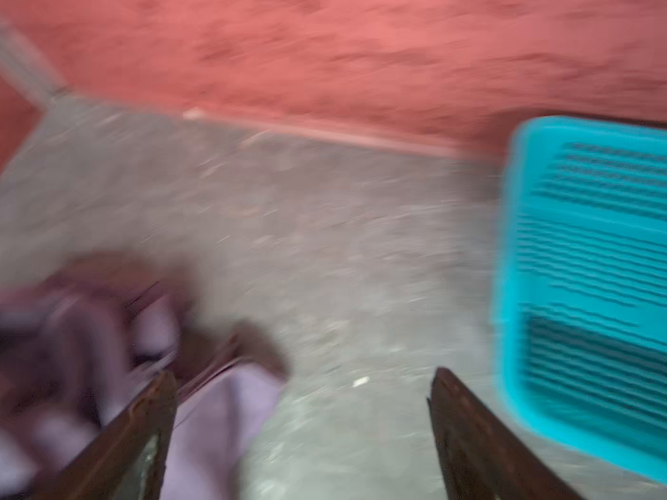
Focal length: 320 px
1. To drag the trousers seen at column 46, row 375 away from the centre of the photo, which way should it be pulled, right or left?
Left.
2. Is the horizontal gap from the basket seen at column 638, row 252 to the right edge bigger than half the image width?
No.
